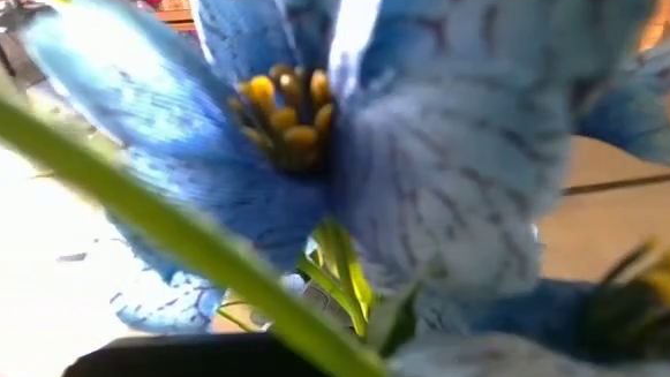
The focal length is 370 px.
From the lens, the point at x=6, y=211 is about 89 in away.
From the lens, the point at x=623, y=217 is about 74 in away.
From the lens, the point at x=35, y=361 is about 55 in away.
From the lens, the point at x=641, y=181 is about 84 in away.
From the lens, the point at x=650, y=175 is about 85 in away.
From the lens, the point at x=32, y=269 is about 71 in away.
